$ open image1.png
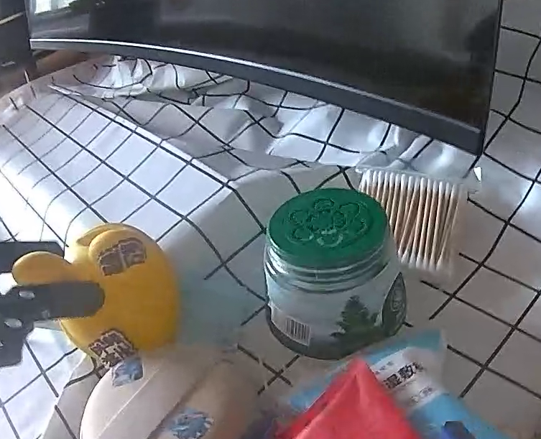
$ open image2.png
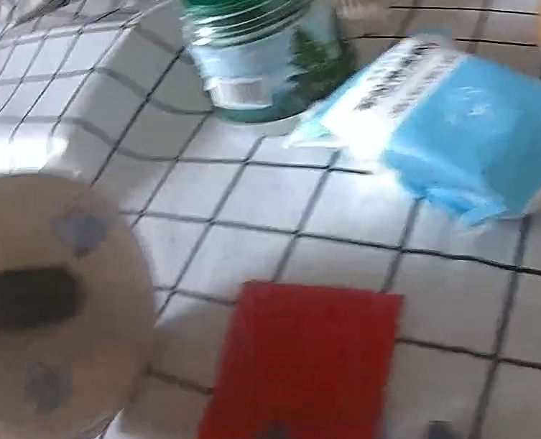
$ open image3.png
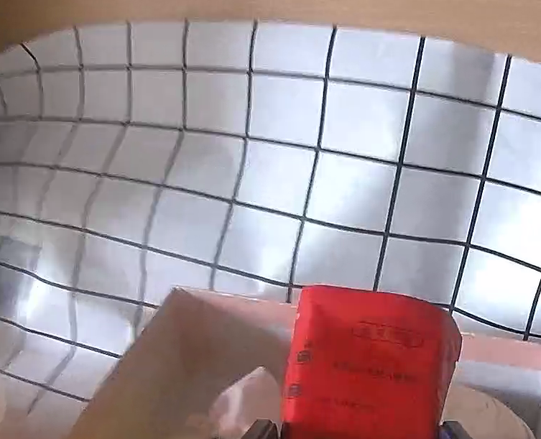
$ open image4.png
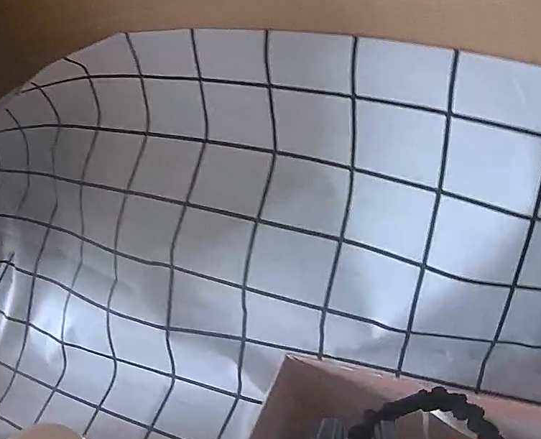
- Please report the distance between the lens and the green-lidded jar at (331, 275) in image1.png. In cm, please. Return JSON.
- {"estimate_cm": 26.7}
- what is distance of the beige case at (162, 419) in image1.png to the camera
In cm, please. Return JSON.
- {"estimate_cm": 24.2}
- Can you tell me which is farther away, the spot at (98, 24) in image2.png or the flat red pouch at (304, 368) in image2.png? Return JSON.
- {"estimate": "spot at (98, 24) in image2.png"}
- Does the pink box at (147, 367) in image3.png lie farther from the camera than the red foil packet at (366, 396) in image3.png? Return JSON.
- {"estimate": true}
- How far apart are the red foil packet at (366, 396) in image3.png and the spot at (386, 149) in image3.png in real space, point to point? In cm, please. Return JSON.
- {"estimate_cm": 17.0}
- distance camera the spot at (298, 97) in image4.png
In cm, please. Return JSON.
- {"estimate_cm": 24.3}
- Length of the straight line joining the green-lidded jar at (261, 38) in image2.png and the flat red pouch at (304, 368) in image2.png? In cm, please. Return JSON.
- {"estimate_cm": 14.5}
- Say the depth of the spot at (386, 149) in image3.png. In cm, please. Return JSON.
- {"estimate_cm": 26.7}
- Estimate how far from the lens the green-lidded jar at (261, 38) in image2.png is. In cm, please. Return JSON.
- {"estimate_cm": 23.4}
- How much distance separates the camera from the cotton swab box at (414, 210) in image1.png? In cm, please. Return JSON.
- {"estimate_cm": 36.1}
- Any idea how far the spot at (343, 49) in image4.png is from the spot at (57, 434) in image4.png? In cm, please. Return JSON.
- {"estimate_cm": 21.0}
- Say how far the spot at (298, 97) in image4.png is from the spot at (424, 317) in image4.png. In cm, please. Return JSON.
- {"estimate_cm": 12.5}
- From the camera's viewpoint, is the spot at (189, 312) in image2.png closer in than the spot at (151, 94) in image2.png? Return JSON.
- {"estimate": true}
